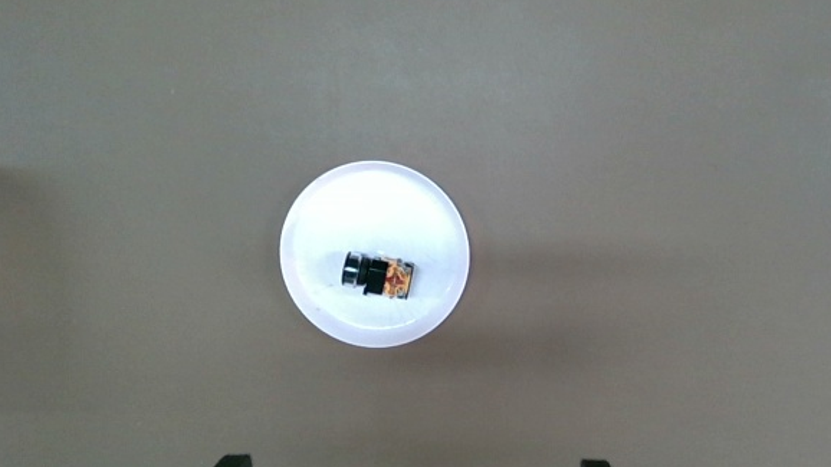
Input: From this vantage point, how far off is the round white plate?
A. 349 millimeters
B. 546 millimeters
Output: B
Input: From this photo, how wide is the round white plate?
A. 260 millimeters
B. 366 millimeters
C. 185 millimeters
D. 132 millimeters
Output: C
